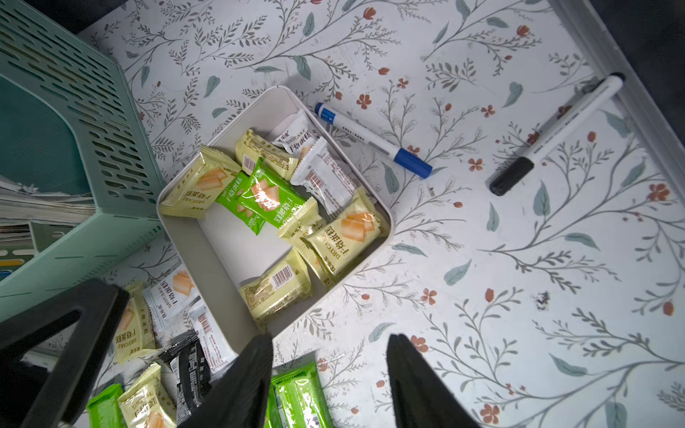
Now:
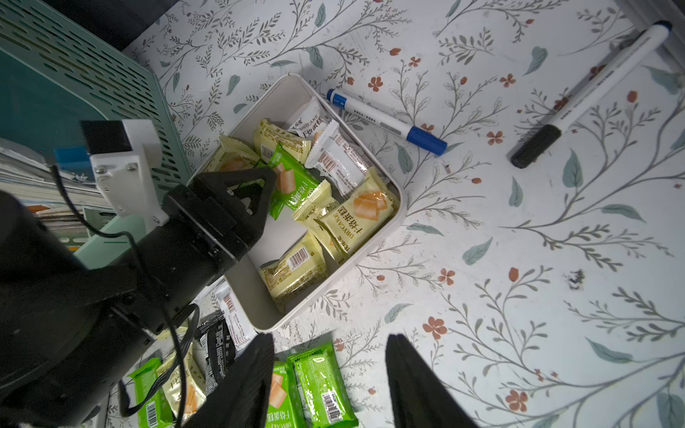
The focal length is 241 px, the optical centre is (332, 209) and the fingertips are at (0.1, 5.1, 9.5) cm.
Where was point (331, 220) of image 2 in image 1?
[318, 240]
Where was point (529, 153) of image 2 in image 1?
[506, 182]
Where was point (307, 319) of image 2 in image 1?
[290, 338]
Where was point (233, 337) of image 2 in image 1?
[209, 360]
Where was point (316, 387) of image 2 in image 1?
[299, 410]
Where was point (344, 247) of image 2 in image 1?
[330, 267]
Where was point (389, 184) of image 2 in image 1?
[376, 205]
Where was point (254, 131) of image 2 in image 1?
[237, 140]
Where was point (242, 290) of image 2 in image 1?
[219, 308]
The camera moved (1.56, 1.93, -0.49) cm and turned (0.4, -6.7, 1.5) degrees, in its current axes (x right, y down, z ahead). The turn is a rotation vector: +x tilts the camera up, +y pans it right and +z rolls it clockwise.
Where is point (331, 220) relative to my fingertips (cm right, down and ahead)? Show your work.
In image 1: (318, 240)
Lens distortion: small, but non-square pixels can throw off triangulation
Estimated depth ~ 23.2 cm
Right of the camera = (x - centre x) * depth / focal length = (331 - 332) * 23.2 / 241 = -0.1 cm
Down from the camera = (y - centre y) * depth / focal length = (220 - 209) * 23.2 / 241 = 1.1 cm
Offset = (right, down, depth) - fingertips = (-0.1, 1.1, 23.2) - (0.1, 5.1, 9.5) = (-0.2, -4.0, 13.7) cm
Would the fingertips close on that exact spot? no
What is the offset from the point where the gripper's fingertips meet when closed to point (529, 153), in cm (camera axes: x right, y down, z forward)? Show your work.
In image 1: (506, 182)
Lens distortion: small, but non-square pixels can throw off triangulation
Estimated depth ~ 21.1 cm
Right of the camera ~ 17.4 cm
Down from the camera ~ -4.6 cm
Offset = (right, down, depth) - fingertips = (17.4, -4.6, 21.1) - (0.1, 5.1, 9.5) = (17.3, -9.7, 11.6) cm
Would the fingertips close on that exact spot? no
